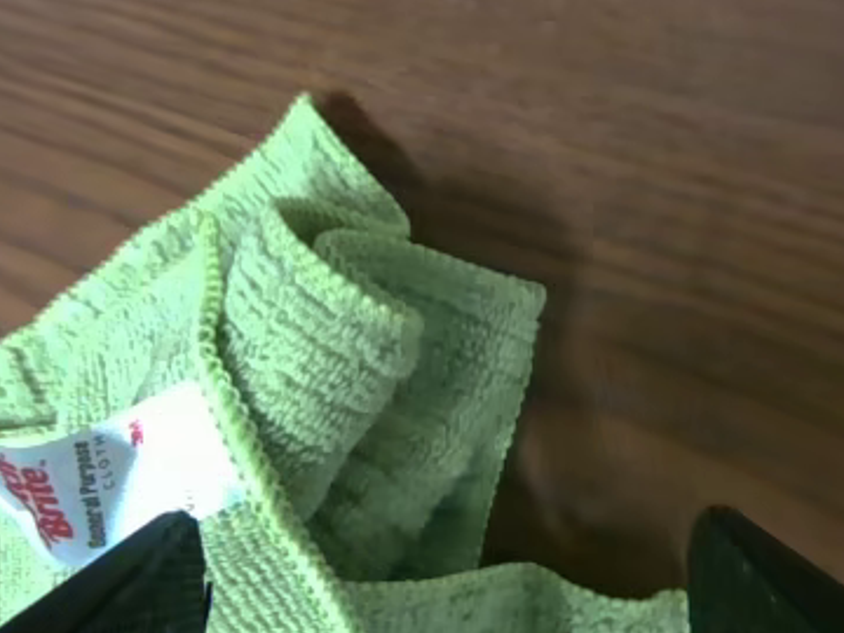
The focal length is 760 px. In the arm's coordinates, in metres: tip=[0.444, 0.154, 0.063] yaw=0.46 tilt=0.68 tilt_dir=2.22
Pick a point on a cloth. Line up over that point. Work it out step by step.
Cloth: pixel (345, 338)
Where the gripper would land: (482, 532)
Error right in the image ~ -0.018 m
Error up in the image ~ 0.032 m
Image right, in the arm's axes = (cos(yaw), sin(yaw)) = (cos(0.46), sin(0.46)) = (0.896, 0.444)
Image up, in the arm's axes = (-sin(yaw), cos(yaw)) = (-0.444, 0.896)
Move = error right * image right + error up * image up = -0.018 * (0.896, 0.444) + 0.032 * (-0.444, 0.896) = (-0.030, 0.021) m
New position = tip + move = (0.444, 0.154) + (-0.030, 0.021) = (0.414, 0.175) m
Distance to move = sqrt((-0.030)**2 + 0.021**2) = 0.037 m
Lined up before the move (within 0.02 m)? 0.037 >= 0.02, so no
